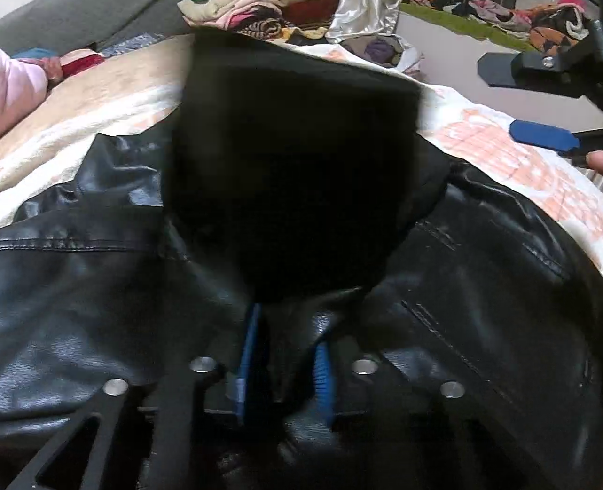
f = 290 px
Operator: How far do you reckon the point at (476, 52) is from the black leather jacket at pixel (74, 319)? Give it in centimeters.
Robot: 190.1
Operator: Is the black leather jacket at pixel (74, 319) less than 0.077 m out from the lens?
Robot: No.
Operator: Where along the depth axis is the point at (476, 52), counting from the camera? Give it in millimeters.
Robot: 1149
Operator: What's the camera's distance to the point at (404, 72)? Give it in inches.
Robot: 48.9
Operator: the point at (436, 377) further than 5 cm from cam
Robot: Yes.
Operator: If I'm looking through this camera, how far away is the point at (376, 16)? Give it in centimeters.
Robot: 132.3
